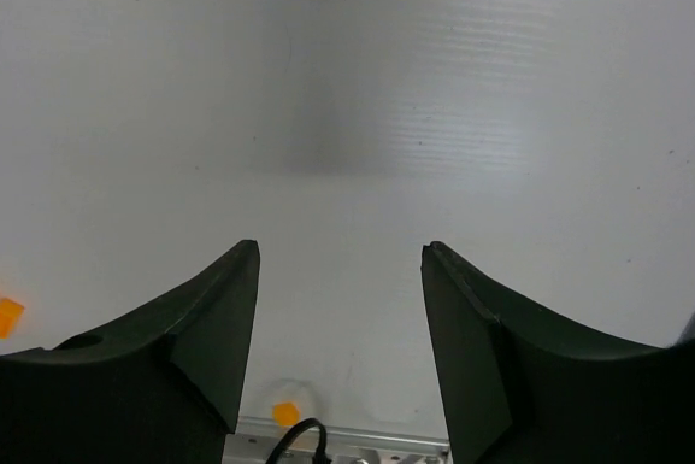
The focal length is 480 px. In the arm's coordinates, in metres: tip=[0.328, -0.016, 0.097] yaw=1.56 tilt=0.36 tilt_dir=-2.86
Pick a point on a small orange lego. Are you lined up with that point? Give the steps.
Small orange lego: pixel (6, 313)
Spot straight below the gripper: (363, 115)
Gap right in the image: about -0.259 m
Gap up in the image: about -0.163 m
Image right, in the arm's axes = (cos(yaw), sin(yaw)) = (cos(1.56), sin(1.56)) = (0.011, 1.000)
Image up, in the arm's axes = (-sin(yaw), cos(yaw)) = (-1.000, 0.011)
Move = gap right * image right + gap up * image up = -0.259 * (0.011, 1.000) + (-0.163) * (-1.000, 0.011) = (0.160, -0.261) m
Goal = tip + move = (0.328, -0.016) + (0.160, -0.261) = (0.488, -0.277) m
Length of the move = sqrt(0.160^2 + (-0.261)^2) = 0.306 m
Lined up (within 0.02 m)? 0.306 >= 0.02, so no
